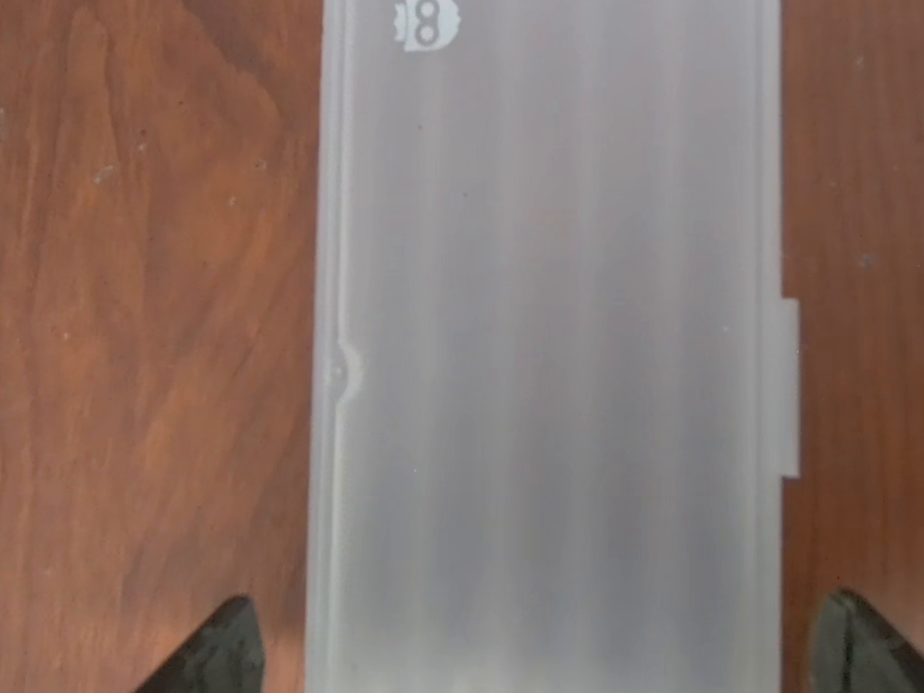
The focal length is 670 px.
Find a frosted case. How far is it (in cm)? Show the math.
Location: (554, 246)
Opposite edges: (316, 260), (781, 272)
Apparent span = sqrt((781 - 316)^2 + (272 - 260)^2) = 465 px
Physical span: about 8.3 cm
Distance = focal length * physical span / apparent span = 670 * 8.3 / 465 = 12.0 cm
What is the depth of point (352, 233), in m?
0.12
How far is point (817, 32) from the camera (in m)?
0.12
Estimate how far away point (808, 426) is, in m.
0.12
